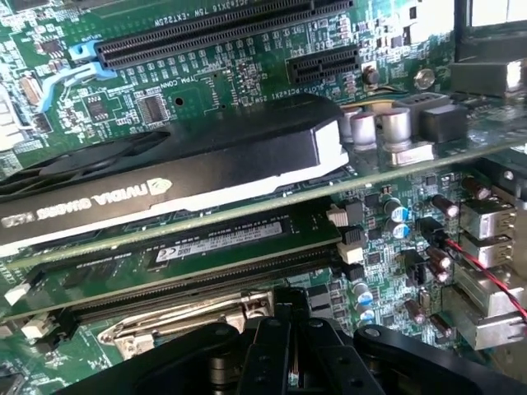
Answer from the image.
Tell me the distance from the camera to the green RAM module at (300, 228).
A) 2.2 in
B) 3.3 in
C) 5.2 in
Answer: C
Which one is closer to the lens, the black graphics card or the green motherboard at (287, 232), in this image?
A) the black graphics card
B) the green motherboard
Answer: A
